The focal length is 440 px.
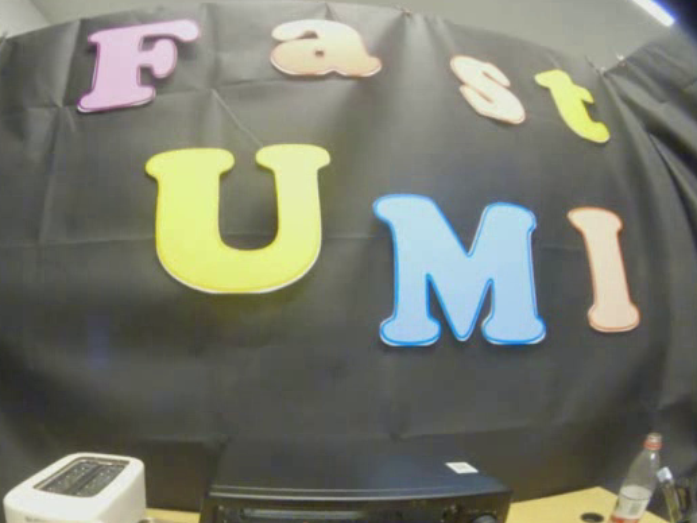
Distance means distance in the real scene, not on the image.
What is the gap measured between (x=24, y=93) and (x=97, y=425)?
98.8 centimetres

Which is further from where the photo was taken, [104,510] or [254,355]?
[254,355]

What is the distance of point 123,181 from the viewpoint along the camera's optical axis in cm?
78.3

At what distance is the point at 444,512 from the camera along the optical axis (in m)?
0.41

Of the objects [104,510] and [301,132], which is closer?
[104,510]

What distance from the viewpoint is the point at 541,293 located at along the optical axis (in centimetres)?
86.7

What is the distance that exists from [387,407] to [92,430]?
1.826ft

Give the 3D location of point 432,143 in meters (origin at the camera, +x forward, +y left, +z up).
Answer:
(0.936, -0.206, 0.298)

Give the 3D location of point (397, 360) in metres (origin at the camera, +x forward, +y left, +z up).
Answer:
(0.768, -0.094, -0.195)

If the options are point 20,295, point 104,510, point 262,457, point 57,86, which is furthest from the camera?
point 57,86

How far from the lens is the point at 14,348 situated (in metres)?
0.62

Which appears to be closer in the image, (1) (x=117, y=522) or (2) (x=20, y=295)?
(1) (x=117, y=522)

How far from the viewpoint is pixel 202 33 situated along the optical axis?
3.324ft

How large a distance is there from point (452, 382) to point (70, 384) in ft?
2.37

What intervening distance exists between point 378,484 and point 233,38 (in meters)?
1.17

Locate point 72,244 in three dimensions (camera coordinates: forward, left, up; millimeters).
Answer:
(707, 519, 56)

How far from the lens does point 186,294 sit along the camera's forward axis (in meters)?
0.71

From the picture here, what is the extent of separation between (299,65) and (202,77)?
238 mm

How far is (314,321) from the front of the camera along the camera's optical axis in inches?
29.70

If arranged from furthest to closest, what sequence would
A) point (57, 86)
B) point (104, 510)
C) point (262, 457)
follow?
point (57, 86) > point (262, 457) > point (104, 510)

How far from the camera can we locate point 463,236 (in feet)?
2.85

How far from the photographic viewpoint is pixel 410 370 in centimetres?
76.9

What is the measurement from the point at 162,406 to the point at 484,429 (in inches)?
24.53
